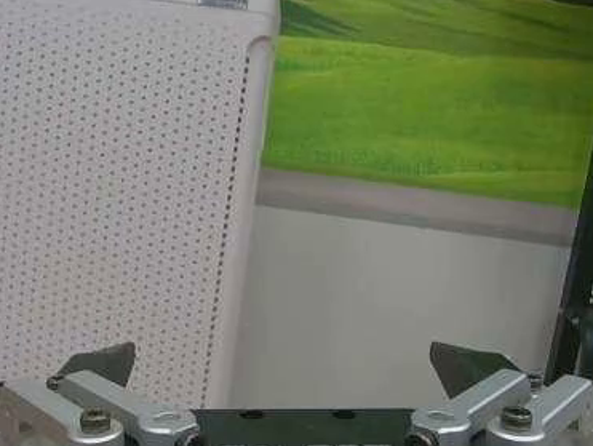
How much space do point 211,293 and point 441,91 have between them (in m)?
0.715

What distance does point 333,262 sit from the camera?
140.6 cm

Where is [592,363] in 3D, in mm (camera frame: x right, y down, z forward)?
(529, 253, 1174)

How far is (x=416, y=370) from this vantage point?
1441 millimetres

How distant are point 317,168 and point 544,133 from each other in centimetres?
48.1

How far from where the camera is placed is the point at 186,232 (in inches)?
35.64

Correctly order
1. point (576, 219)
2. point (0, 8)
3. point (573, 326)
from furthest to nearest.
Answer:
point (576, 219) > point (573, 326) > point (0, 8)

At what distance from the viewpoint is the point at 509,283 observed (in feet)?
4.625

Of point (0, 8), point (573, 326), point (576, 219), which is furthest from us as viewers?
point (576, 219)

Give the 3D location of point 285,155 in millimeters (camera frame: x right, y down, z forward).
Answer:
(-26, -144, 1370)

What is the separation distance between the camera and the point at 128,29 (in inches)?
33.89

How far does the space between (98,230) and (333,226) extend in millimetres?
612

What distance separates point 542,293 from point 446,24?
24.14 inches

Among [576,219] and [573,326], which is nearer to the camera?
[573,326]

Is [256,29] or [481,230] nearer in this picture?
[256,29]

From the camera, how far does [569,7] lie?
4.321ft

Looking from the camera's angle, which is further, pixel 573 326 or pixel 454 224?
pixel 454 224

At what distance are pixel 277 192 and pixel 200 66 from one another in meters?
0.543

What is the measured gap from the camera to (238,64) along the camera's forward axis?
0.869 meters

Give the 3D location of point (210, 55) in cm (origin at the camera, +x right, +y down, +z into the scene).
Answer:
(-12.1, -23.2, 86.7)

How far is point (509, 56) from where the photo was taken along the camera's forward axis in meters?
1.336

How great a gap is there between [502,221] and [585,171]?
0.651 ft

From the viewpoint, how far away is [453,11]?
52.10 inches
